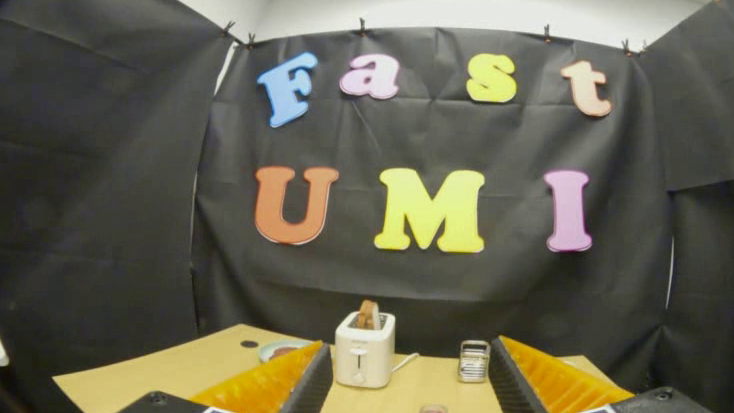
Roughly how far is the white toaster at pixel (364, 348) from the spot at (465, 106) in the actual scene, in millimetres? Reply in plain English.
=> My estimate is 939 millimetres.
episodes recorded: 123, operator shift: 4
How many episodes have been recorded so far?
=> So far, 123 episodes have been recorded.
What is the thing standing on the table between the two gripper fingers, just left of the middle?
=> A white toaster with bread
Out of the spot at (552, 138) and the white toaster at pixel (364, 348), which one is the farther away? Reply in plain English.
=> The spot at (552, 138) is further away.
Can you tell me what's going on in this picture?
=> A gripper with orange fingers faces a light wooden table holding a few kitchen items, with black fabric behind it decorated with colorful letters spelling "Fast UMI".
